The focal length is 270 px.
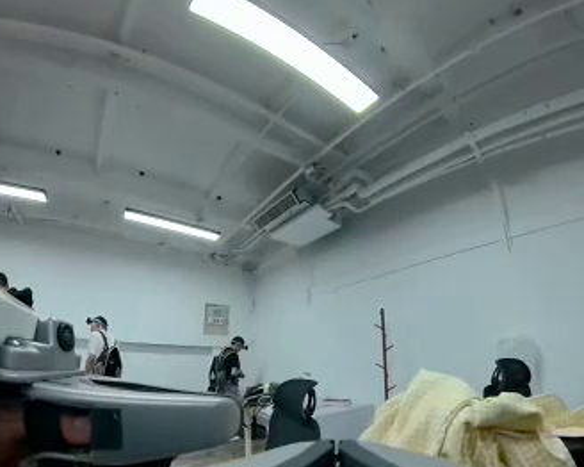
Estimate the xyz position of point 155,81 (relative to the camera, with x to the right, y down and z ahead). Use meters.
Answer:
(-1.184, -1.342, 2.238)

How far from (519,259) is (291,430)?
197.2 centimetres

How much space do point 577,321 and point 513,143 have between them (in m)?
1.343

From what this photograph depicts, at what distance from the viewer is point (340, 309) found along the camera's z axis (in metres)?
3.013

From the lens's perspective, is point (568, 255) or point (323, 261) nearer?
point (568, 255)

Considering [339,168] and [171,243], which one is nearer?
[339,168]

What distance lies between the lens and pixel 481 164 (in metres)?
2.131

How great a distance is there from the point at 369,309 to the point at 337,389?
39.39 inches

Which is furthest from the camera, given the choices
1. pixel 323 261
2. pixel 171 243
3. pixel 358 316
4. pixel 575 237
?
pixel 171 243

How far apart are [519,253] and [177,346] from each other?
181.21 inches

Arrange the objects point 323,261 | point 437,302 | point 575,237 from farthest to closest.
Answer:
point 323,261
point 437,302
point 575,237

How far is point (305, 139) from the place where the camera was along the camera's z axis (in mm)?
2879

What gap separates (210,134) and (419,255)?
245.6 cm

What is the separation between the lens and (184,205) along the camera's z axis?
11.942 feet

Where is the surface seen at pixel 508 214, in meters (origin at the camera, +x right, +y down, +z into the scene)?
(1.707, -0.244, 1.777)

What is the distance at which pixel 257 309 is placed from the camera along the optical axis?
4803mm

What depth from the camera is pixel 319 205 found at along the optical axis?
2.895 m

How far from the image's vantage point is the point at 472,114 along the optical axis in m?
2.189

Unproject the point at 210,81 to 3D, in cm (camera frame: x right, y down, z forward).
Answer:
(-70.1, -130.0, 226.3)

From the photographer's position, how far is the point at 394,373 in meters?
2.129

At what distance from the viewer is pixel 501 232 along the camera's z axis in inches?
70.06

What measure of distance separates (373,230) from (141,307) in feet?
11.696

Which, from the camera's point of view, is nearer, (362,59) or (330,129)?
(362,59)
